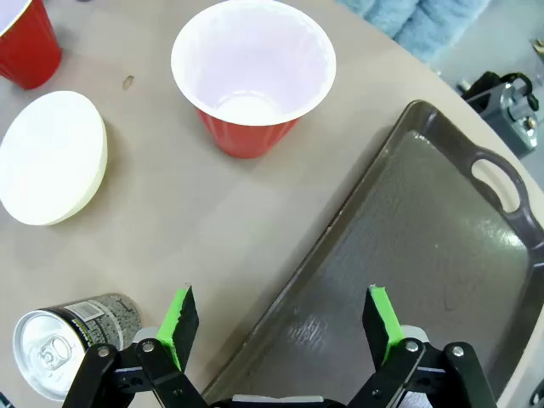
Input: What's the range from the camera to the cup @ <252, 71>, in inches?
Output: 9.3 inches
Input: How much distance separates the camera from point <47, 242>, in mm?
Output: 226 millimeters
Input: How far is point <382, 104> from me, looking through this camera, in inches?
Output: 11.3 inches
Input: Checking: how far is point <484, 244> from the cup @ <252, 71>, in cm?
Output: 28.7 centimeters
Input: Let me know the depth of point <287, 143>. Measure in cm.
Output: 26.6 centimeters
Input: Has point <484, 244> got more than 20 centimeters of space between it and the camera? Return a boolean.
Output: true
